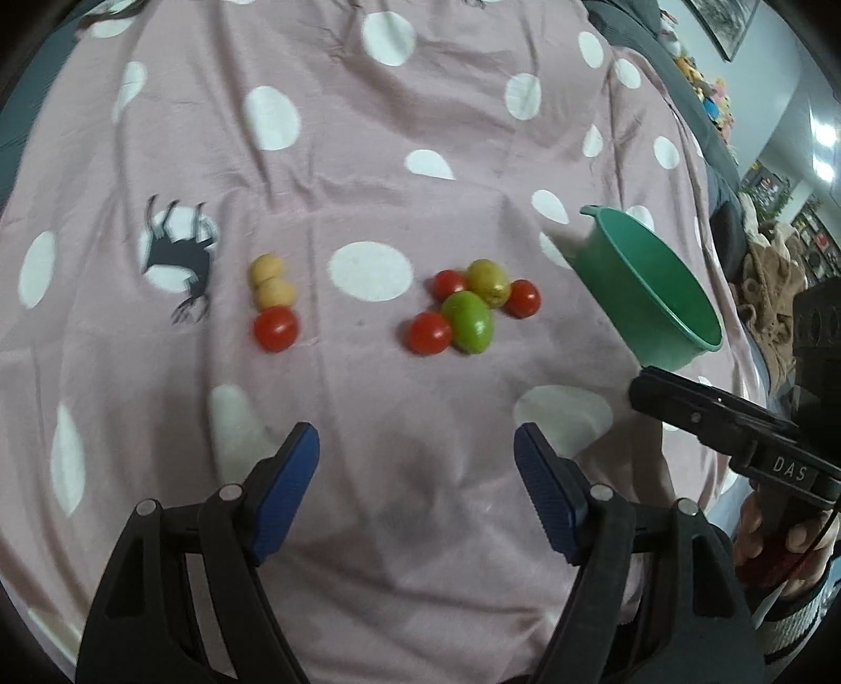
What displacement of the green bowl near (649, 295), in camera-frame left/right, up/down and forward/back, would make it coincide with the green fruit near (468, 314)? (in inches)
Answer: left 6.2 / down 0.8 / back 0.1
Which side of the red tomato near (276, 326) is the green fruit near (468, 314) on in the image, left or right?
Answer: right
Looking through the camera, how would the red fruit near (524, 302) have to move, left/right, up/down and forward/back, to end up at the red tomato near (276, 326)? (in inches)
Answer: left 6.7 / down 0.9 / back 2.8
